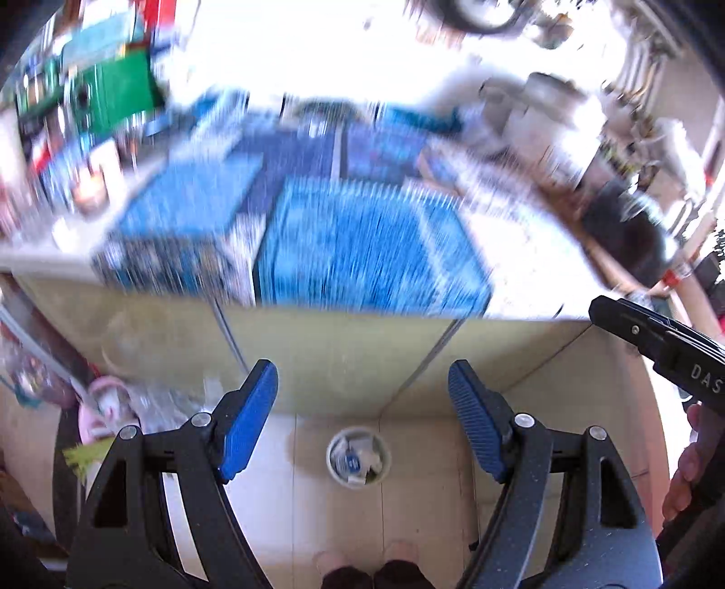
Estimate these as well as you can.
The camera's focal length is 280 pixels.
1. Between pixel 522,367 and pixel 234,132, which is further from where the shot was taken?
pixel 522,367
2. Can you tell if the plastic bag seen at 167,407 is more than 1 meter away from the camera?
no
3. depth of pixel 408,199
0.371 meters
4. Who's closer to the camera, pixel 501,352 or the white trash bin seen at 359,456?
pixel 501,352
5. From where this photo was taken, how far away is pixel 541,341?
0.467 meters
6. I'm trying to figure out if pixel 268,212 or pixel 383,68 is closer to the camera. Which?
pixel 268,212
